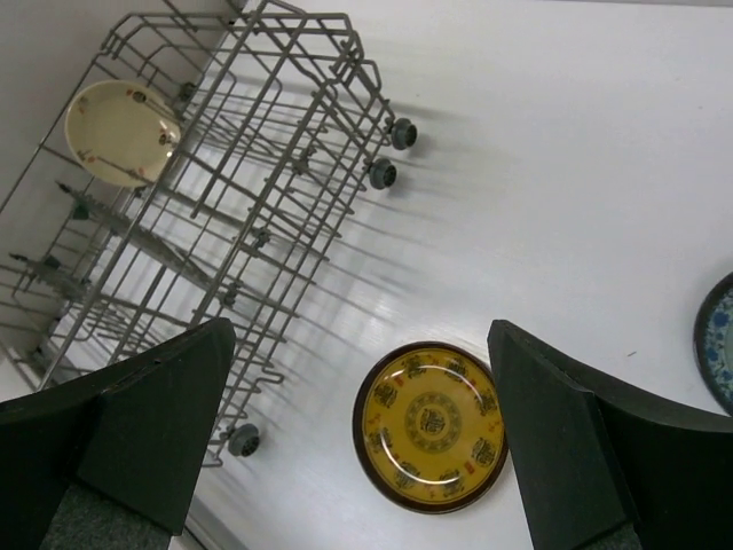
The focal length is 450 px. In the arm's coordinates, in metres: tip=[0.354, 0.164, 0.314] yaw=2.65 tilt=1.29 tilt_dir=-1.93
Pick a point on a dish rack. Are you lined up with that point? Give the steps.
Dish rack: at (304, 123)
Spot straight below the gripper: (508, 408)
Offset right in the image ≈ -0.120 m
Offset up in the image ≈ 0.225 m
Image right, in the arm's axes = (cos(yaw), sin(yaw)) = (cos(2.65), sin(2.65)) = (-0.882, 0.472)
Image up, in the arm's axes = (-sin(yaw), cos(yaw)) = (-0.472, -0.882)
Move = offset right × image right + offset up × image up = -0.120 × (-0.882, 0.472) + 0.225 × (-0.472, -0.882) = (0.000, -0.255) m
Goal = tip + move = (0.354, 0.164) + (0.000, -0.255) = (0.354, -0.091) m
Length of the move = √(0.000² + (-0.255)²) = 0.255 m
Lined up (within 0.02 m)? 0.255 ≥ 0.02, so no
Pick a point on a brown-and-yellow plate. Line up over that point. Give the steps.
Brown-and-yellow plate: at (428, 424)
Spot straight below the gripper: (508, 408)
Offset right in the image ≈ -0.073 m
Offset up in the image ≈ -0.012 m
Image right, in the arm's axes = (cos(yaw), sin(yaw)) = (cos(2.65), sin(2.65)) = (-0.882, 0.472)
Image up, in the arm's axes = (-sin(yaw), cos(yaw)) = (-0.472, -0.882)
Move = offset right × image right + offset up × image up = -0.073 × (-0.882, 0.472) + (-0.012) × (-0.472, -0.882) = (0.070, -0.024) m
Goal = tip + move = (0.354, 0.164) + (0.070, -0.024) = (0.424, 0.140) m
Length of the move = √(0.070² + (-0.024)²) = 0.074 m
Lined up already (within 0.02 m)? 0.074 ≥ 0.02, so no
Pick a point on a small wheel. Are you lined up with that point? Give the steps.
Small wheel: at (383, 172)
Spot straight below the gripper: (508, 408)
Offset right in the image ≈ -0.101 m
Offset up in the image ≈ 0.249 m
Image right, in the arm's axes = (cos(yaw), sin(yaw)) = (cos(2.65), sin(2.65)) = (-0.882, 0.472)
Image up, in the arm's axes = (-sin(yaw), cos(yaw)) = (-0.472, -0.882)
Move = offset right × image right + offset up × image up = -0.101 × (-0.882, 0.472) + 0.249 × (-0.472, -0.882) = (-0.028, -0.267) m
Goal = tip + move = (0.354, 0.164) + (-0.028, -0.267) = (0.326, -0.103) m
Length of the move = √((-0.028)² + (-0.267)²) = 0.268 m
Lined up (within 0.02 m)? 0.268 ≥ 0.02, so no
